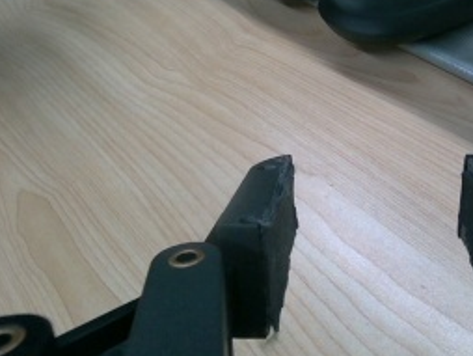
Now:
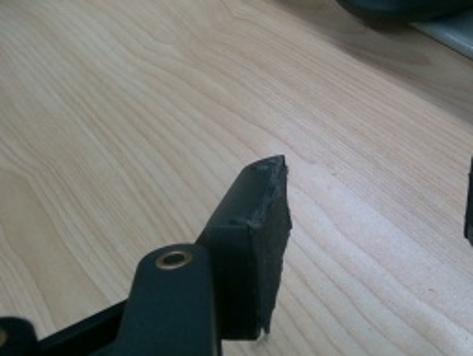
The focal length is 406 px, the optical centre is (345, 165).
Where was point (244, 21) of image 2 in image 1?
[246, 48]
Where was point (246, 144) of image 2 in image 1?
[250, 160]
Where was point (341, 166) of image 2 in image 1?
[338, 177]
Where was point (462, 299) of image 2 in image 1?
[452, 293]
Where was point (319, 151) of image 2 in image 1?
[317, 165]
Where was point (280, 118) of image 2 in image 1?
[280, 135]
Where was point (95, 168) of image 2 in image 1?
[111, 187]
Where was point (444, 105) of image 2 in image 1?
[431, 118]
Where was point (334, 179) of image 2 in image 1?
[331, 189]
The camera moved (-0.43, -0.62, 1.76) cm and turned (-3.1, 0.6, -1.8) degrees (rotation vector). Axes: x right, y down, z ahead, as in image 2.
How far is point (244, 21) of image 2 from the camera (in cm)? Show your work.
Same point in image 1: (246, 48)
Lens distortion: small
With the camera's turn undone = (246, 48) rotated by (3.1, -0.6, 1.8) degrees = (244, 20)
Disparity in y = 20 − 21 = -1 px, too small to triangulate
Depth ≈ 28.9 cm
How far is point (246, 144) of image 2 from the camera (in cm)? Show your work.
Same point in image 1: (250, 160)
Lens distortion: small
With the camera's turn undone = (250, 160) rotated by (3.1, -0.6, 1.8) degrees = (246, 135)
Disparity in y = 135 − 144 = -9 px, too small to triangulate
Depth ≈ 22.9 cm
